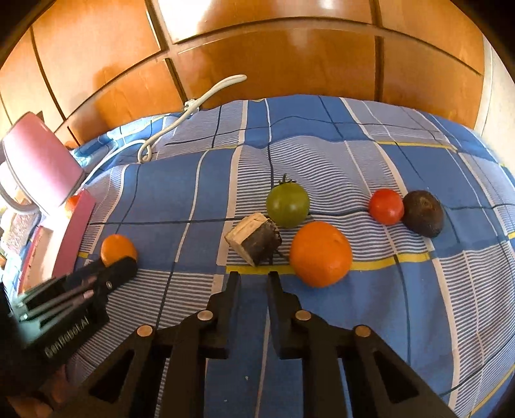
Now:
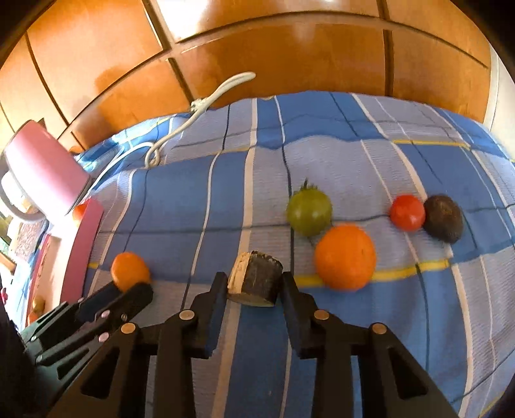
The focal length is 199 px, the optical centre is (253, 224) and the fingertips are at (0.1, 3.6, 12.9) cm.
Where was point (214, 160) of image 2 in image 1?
[202, 157]
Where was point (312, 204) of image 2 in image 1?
[290, 197]
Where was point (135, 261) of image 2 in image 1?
[124, 241]
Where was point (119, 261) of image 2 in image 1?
[108, 242]
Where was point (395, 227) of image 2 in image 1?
[374, 220]
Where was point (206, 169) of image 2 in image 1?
[194, 165]
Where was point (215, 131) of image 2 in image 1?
[205, 129]
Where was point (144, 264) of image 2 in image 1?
[132, 245]
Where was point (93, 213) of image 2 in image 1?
[85, 205]
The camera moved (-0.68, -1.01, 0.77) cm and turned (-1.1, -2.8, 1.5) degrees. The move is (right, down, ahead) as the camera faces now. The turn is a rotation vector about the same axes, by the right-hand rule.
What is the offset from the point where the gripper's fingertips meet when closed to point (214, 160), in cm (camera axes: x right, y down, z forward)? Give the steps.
Match in image 1: (202, 157)
Lens distortion: small
Corrected for the turn = (202, 157) rotated by (1.1, 2.8, -1.5) degrees = (210, 155)
Shift in y = 155 - 160 = -5 px, too small to triangulate
Depth ≈ 21.0 cm
Right of the camera ≈ -4.4 cm
Down from the camera ≈ -7.1 cm
From the fingertips = (right, down, depth) - fingertips = (-4.4, -7.1, 21.0) - (0.1, 3.6, 12.9) = (-4.5, -10.7, 8.1) cm
Between the fingers? no
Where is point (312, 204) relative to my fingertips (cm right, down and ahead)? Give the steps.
Match in image 1: (290, 197)
Lens distortion: small
Corrected for the turn = (290, 197) rotated by (1.1, 2.8, -1.5) degrees = (299, 192)
Shift in x = 299 - 312 = -13 px
Pixels from centre = 299 - 253 = 46 px
Depth = (focal length × move right - pixels from centre × move ahead) / shift = (199 × (-0.68) - 46 × 0.77) / (-13) = (-135.32 - 35.42) / (-13) = -170.74 / (-13) = 13.1 cm
Right of the camera = (x - centre x) × depth / focal length = (312 - 253) × 13.1 / 199 = 3.9 cm
Down from the camera = (y - centre y) × depth / focal length = (204 - 224) × 13.1 / 199 = -1.3 cm
From the fingertips = (right, down, depth) - fingertips = (3.9, -1.3, 13.1) - (0.1, 3.6, 12.9) = (3.8, -4.9, 0.2) cm
Between the fingers? no
